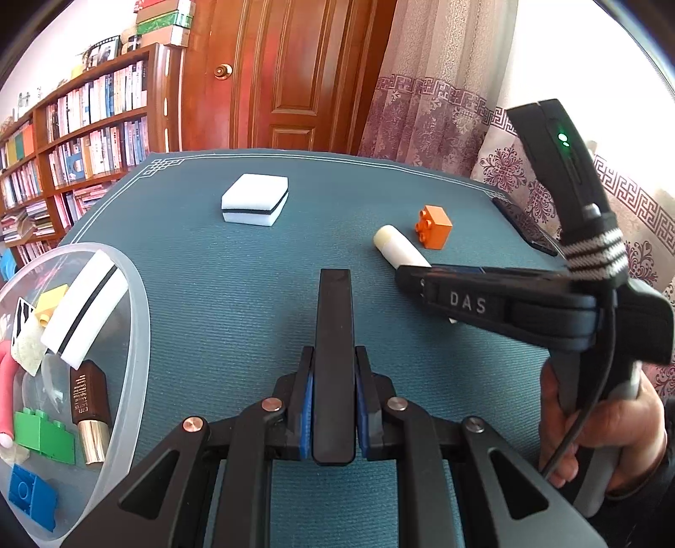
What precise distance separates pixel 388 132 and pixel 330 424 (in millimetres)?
716

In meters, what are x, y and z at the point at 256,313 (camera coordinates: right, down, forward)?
(-0.048, 0.016, 0.159)

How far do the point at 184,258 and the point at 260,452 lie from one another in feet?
0.573

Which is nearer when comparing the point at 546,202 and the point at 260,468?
the point at 260,468

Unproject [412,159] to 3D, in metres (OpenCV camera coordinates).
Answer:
(0.191, -0.309, 0.544)

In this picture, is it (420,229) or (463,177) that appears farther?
(463,177)

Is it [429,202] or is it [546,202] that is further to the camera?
[546,202]

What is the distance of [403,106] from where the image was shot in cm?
53.3

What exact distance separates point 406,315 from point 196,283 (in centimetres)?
15.1

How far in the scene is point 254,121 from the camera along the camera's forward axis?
86.1 centimetres

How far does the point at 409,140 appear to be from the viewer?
1.813ft

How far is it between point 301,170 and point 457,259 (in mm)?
247

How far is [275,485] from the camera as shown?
0.090 meters

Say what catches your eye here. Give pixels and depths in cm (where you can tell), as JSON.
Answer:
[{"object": "black comb", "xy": [333, 337], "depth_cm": 10.7}, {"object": "clear tub", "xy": [135, 337]}]

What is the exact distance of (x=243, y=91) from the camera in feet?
2.491

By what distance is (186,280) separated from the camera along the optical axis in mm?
168

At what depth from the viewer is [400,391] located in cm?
13.4

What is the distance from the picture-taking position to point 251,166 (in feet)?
1.111
